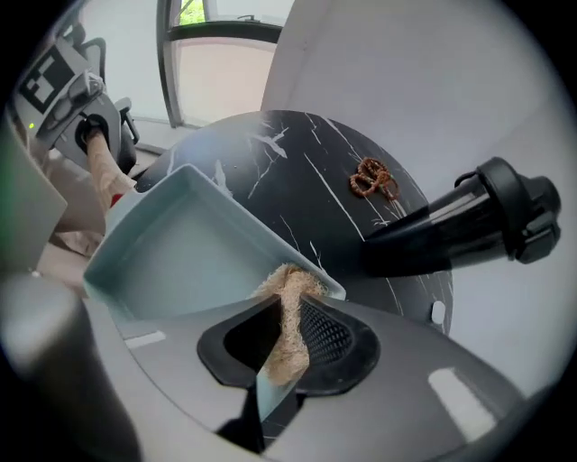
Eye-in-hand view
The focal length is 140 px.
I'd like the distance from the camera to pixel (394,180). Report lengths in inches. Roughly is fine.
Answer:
About 10 in.
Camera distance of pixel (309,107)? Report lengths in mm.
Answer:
About 475 mm.
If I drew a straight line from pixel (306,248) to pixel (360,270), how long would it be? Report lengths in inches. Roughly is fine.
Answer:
About 3 in.
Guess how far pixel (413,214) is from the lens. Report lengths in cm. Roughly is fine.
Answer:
About 13 cm.
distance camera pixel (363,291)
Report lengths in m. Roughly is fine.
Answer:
About 0.16 m.
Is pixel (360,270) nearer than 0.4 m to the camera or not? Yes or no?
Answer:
Yes.
